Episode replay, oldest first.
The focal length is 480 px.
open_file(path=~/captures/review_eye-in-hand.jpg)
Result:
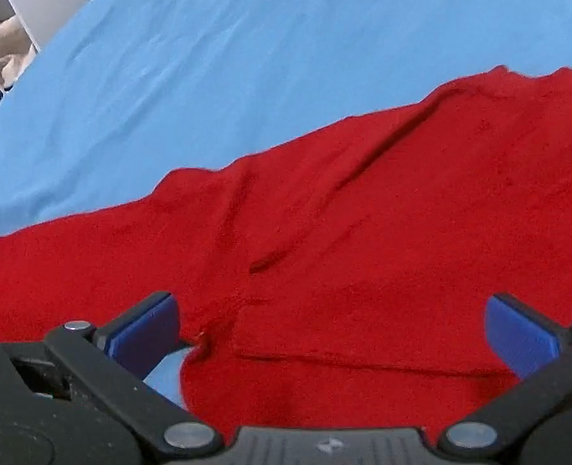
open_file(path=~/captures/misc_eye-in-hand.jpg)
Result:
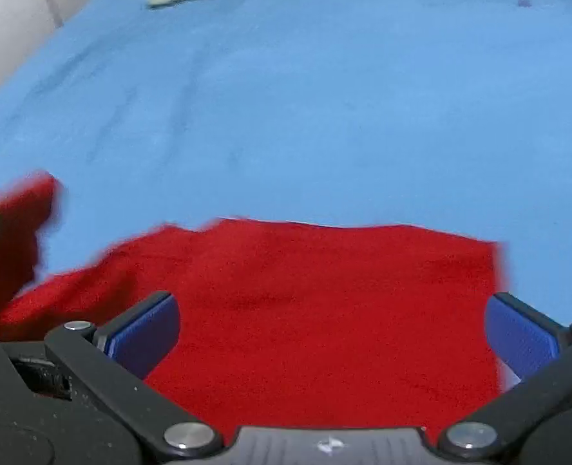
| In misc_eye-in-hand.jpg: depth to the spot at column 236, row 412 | 282 mm |
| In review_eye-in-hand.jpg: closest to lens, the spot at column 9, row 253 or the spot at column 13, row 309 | The spot at column 13, row 309 |
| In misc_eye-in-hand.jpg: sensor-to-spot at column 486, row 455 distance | 56 mm |
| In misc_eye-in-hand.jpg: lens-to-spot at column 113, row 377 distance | 78 mm |
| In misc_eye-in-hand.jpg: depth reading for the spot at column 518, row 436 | 58 mm |
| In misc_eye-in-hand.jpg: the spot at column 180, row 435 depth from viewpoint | 63 mm |
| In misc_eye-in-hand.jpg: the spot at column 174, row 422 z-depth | 67 mm |
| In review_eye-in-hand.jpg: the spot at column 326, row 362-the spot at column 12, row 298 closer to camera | The spot at column 326, row 362 |
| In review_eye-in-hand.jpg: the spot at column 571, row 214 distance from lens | 242 mm |
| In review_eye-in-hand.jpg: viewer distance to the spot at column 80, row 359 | 83 mm |
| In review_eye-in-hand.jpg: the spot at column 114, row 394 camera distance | 73 mm |
